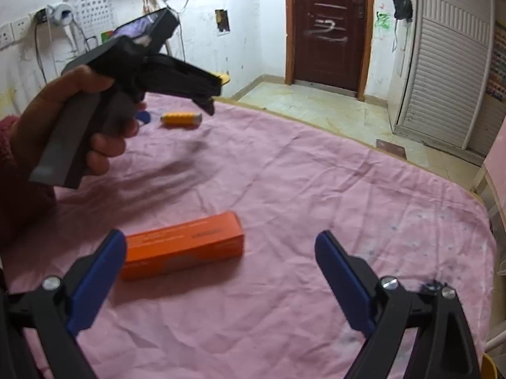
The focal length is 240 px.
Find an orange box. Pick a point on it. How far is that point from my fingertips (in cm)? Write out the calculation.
Where the fingertips would meet: pixel (222, 236), depth: about 12.9 cm
Orange box: pixel (215, 238), depth: about 15.3 cm
Forward = object depth - fingertip depth = 15.3 - 12.9 = 2.4 cm
Right of the fingertips: about -0.5 cm
Down from the fingertips: about 0.8 cm
Distance = sqrt(forward^2 + right^2 + down^2) = sqrt(2.4^2 + (-0.5)^2 + 0.8^2) = 2.6 cm
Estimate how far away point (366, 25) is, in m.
1.747
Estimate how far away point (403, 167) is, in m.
0.213
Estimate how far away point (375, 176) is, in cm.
21.5
